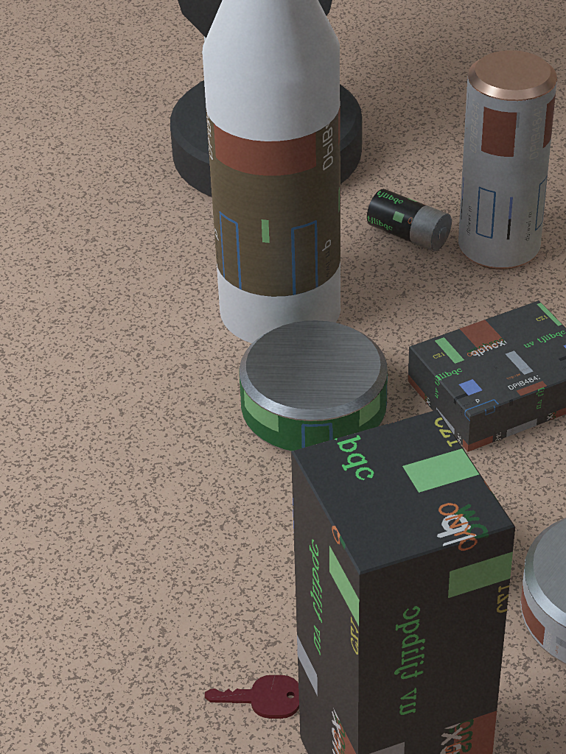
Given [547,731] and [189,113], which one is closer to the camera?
[547,731]

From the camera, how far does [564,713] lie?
0.795 m

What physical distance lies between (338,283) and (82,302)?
166mm

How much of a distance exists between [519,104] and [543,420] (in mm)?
187

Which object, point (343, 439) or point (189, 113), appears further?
point (189, 113)

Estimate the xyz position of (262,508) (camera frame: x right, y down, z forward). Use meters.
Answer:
(-0.011, 0.072, 0.902)

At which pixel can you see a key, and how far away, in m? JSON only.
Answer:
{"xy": [264, 696], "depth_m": 0.804}

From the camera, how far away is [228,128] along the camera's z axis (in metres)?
0.907

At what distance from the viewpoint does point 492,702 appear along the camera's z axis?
0.697 m

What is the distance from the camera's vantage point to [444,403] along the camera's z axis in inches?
36.93

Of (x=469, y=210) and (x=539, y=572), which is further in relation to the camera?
(x=469, y=210)

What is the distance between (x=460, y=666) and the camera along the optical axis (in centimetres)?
67.2

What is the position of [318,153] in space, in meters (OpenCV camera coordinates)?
(0.020, -0.125, 0.919)

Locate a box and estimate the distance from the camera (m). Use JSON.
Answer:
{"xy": [398, 593], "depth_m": 0.625}

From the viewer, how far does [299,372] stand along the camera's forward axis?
93.2cm

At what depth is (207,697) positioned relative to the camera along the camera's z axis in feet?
2.641

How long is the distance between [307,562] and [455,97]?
1.992 ft

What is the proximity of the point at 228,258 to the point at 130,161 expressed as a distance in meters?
0.213

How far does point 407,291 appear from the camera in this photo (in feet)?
3.410
